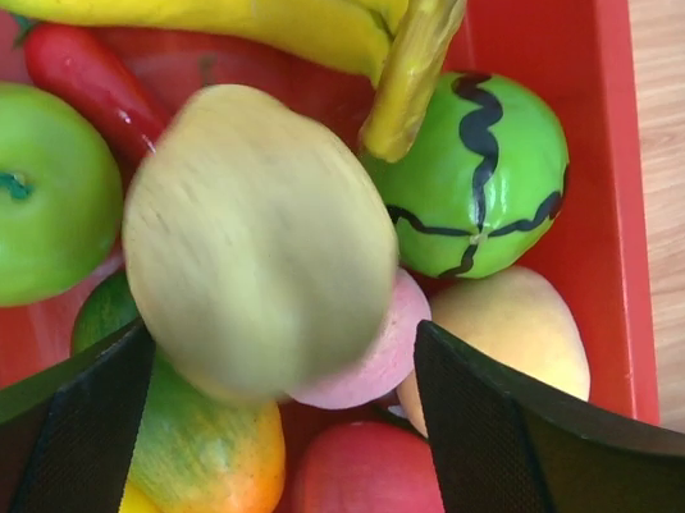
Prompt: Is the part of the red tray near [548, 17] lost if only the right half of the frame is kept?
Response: No.

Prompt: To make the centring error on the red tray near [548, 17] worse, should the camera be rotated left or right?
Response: Left.

